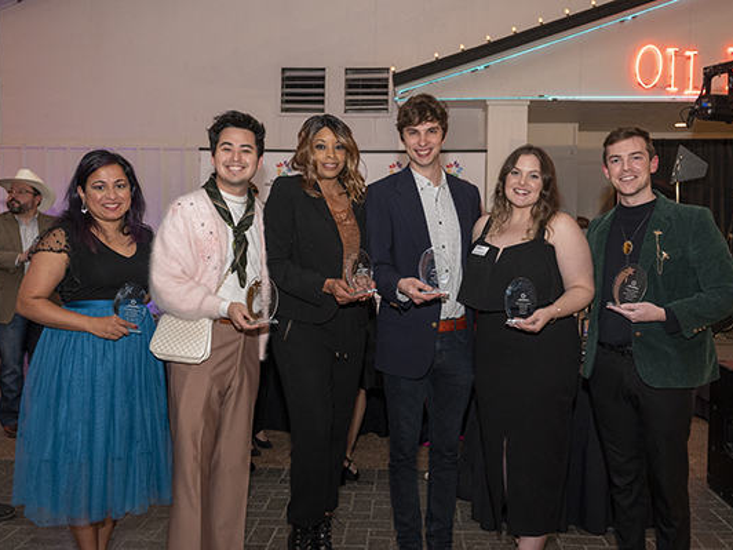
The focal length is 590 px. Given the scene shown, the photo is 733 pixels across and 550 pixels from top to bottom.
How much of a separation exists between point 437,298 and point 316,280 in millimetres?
489

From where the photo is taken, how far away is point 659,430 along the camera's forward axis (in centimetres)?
229

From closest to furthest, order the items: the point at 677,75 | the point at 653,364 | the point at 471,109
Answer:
the point at 653,364
the point at 677,75
the point at 471,109

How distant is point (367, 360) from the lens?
277 centimetres

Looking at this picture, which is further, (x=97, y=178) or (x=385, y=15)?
(x=385, y=15)

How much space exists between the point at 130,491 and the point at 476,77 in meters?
6.39

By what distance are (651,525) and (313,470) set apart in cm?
190

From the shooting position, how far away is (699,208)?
7.70 feet

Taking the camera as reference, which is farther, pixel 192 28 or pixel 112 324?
pixel 192 28

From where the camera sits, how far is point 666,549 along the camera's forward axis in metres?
2.33

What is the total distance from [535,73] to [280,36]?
400 centimetres

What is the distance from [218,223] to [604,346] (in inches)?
64.9

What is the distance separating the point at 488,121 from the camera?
7521 mm

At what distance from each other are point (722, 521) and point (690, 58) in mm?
6029

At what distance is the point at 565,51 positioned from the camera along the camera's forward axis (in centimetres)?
717

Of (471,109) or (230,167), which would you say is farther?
(471,109)

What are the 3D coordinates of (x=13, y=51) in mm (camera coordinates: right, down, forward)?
(-5600, -3538, 9357)

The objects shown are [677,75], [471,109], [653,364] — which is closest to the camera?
[653,364]

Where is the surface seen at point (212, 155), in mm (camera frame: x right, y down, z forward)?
(-620, -484, 2375)

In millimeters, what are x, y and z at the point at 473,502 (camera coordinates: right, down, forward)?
(569, 1209, 3111)

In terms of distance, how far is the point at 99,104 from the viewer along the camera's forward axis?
9238 millimetres

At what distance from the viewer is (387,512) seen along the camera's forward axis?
10.9 ft

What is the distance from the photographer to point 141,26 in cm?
913
